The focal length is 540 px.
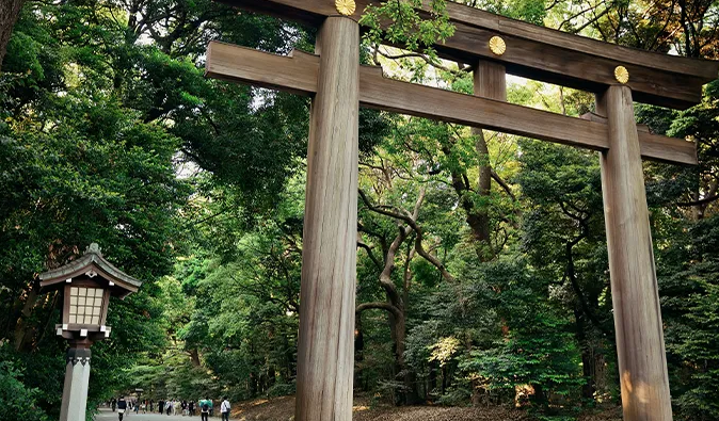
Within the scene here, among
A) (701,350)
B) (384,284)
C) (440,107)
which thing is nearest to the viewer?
(440,107)

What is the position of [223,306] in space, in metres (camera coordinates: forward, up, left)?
(23.44, -4.13, 5.84)

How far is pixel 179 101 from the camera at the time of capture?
37.6 feet

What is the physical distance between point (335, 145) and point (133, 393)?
50.7 metres

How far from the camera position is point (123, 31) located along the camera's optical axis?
10936 mm

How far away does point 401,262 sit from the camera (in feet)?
74.7

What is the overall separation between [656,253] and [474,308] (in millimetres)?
4896

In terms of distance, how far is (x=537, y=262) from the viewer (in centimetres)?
1501

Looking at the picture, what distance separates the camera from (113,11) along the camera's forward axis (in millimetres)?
12711

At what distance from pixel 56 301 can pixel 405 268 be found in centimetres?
1390

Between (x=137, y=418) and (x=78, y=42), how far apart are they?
23.8 metres

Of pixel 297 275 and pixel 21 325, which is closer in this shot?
pixel 21 325

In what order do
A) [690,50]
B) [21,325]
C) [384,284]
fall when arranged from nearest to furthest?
1. [21,325]
2. [690,50]
3. [384,284]

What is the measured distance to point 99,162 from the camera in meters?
8.40

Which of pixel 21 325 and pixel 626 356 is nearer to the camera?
pixel 626 356

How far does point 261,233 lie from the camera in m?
20.1

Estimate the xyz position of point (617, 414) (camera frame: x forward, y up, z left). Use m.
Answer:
(13.35, -5.09, -6.43)

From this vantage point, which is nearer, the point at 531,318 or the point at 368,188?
the point at 531,318

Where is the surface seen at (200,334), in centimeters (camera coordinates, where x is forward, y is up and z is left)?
(2637, -599, 771)

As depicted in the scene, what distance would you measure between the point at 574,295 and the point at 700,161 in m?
4.80

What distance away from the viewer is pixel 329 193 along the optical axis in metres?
4.98

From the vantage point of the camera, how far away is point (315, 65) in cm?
540

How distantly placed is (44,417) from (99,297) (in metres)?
2.49
